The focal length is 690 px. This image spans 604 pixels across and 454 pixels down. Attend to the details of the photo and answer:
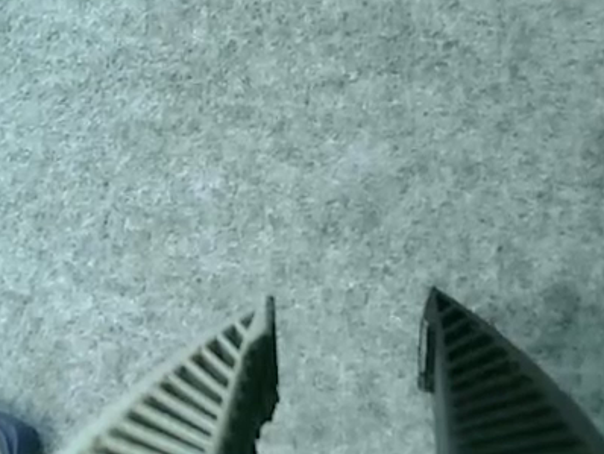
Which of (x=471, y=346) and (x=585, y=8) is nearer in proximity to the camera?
(x=471, y=346)

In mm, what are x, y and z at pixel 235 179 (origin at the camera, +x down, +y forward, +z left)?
(-14, 200, 19)

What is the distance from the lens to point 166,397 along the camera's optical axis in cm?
10.3

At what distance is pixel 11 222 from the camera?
0.758ft

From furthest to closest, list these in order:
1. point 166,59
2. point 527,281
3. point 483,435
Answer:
1. point 166,59
2. point 527,281
3. point 483,435

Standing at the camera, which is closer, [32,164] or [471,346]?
[471,346]

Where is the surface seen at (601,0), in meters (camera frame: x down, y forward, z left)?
(-0.058, 0.172, -0.077)

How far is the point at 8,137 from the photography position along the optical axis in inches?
9.55

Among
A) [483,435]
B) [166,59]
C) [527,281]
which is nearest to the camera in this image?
[483,435]

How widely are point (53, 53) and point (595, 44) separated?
179 millimetres

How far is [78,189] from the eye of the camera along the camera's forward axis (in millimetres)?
223

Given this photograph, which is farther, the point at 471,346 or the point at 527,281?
the point at 527,281

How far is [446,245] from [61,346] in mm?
117

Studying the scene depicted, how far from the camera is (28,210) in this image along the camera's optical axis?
22.9 centimetres

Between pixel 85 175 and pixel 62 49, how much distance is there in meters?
0.052

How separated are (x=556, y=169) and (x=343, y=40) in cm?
7.3

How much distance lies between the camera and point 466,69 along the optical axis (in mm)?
182

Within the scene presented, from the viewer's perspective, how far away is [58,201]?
0.226 metres

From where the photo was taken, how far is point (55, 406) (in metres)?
0.204

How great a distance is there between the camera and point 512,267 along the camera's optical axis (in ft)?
0.539

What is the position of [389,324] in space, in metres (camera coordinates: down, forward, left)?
(0.024, 0.172, -0.022)

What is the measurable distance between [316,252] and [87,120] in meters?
0.097

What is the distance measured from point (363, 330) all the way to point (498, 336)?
72 millimetres
